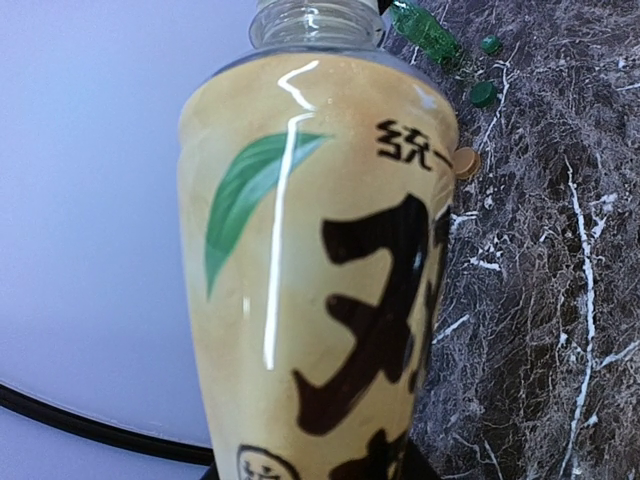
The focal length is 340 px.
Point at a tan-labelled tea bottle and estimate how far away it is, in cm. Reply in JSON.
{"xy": [320, 280], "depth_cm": 5.6}
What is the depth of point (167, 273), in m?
0.563
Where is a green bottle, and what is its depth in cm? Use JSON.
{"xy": [425, 30], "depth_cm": 45.5}
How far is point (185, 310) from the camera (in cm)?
57.8
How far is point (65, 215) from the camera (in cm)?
47.6
